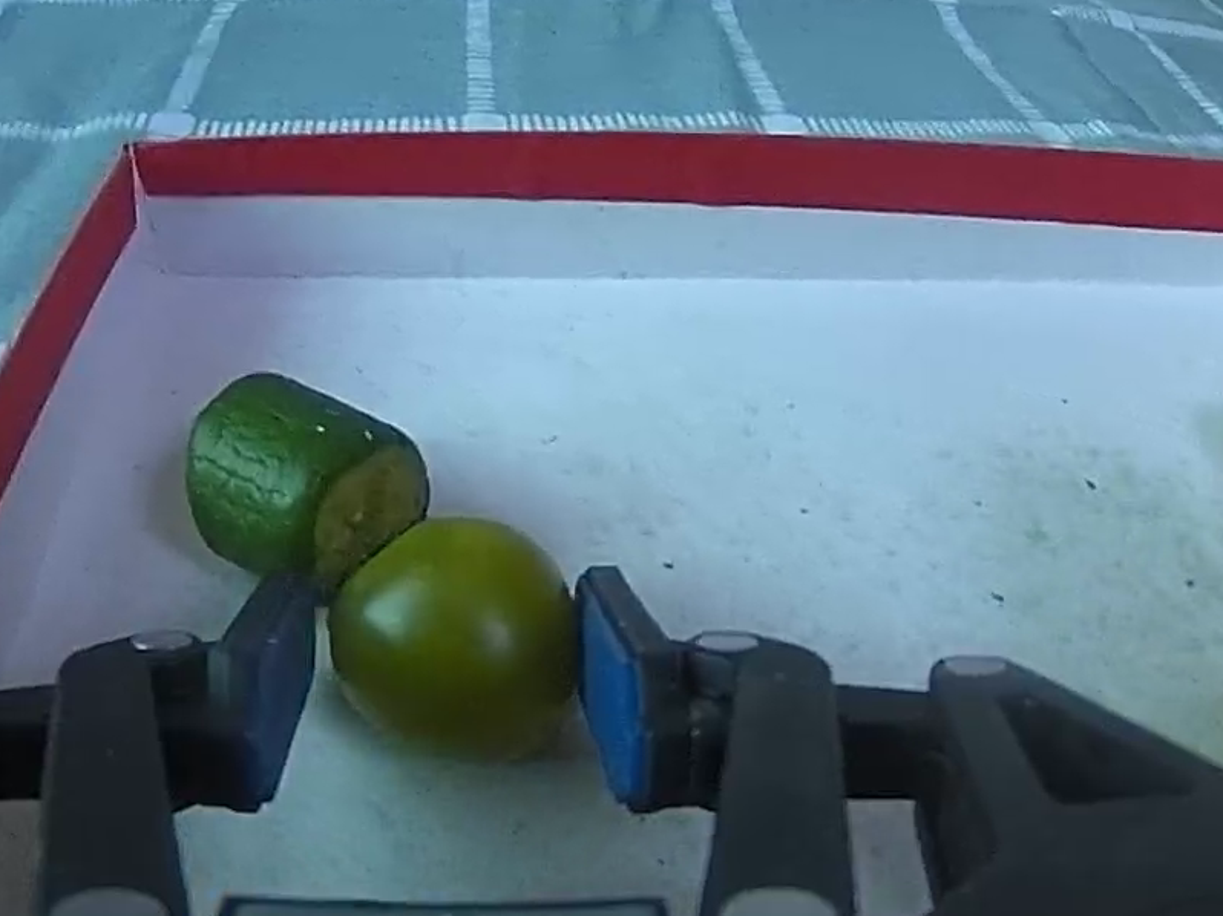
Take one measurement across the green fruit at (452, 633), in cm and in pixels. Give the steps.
Physical size ≈ 3.2 cm
Endpoints: (452, 518), (452, 752)
Size in pixels = 752 - 518 = 234 px
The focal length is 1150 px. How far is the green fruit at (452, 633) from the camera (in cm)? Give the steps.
Distance from the camera = focal length × physical size / size in pixels = 1150 × 3.2 / 234 = 15.7 cm
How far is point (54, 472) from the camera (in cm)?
19.9
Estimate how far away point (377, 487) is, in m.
0.176
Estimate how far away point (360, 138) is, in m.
0.249
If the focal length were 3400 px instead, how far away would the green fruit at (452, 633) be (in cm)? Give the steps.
Distance from the camera = focal length × physical size / size in pixels = 3400 × 3.2 / 234 = 46.5 cm
